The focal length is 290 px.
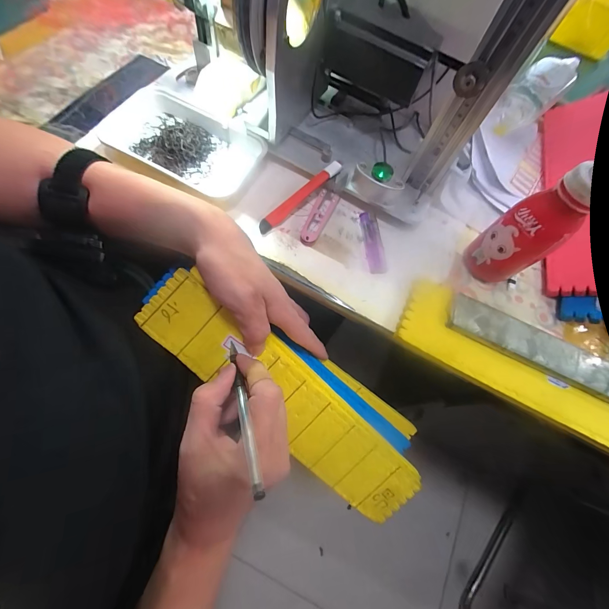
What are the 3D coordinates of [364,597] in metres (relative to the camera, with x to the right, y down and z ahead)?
(0.143, 0.696, 0.693)

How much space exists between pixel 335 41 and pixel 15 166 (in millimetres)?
316

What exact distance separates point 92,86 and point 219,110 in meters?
0.18

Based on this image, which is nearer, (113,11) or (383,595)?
(113,11)

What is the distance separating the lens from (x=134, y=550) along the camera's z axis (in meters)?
0.31

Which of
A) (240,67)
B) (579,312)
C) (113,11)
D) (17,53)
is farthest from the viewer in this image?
(113,11)

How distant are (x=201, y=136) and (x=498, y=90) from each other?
0.973ft

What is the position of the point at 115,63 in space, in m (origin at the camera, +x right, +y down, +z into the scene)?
(-0.264, -0.337, 0.408)

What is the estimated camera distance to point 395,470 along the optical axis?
31.5 cm

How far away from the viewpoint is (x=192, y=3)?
29.5 centimetres

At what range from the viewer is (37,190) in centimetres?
23.2

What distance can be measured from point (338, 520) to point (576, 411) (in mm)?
709

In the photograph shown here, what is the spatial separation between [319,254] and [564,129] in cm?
46.2

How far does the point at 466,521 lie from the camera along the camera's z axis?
30.88 inches

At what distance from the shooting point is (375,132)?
1.255 feet

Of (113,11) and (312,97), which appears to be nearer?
(312,97)

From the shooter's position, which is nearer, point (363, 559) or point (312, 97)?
point (312, 97)

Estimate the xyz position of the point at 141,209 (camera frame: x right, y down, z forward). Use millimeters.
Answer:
(-133, -77, 238)

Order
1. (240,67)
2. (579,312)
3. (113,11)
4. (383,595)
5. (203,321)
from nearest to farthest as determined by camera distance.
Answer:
(203,321) < (579,312) < (240,67) < (113,11) < (383,595)

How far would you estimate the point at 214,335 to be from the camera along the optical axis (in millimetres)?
281

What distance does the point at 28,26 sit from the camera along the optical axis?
0.41m

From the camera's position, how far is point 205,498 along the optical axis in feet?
0.70

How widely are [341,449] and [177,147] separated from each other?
378 mm
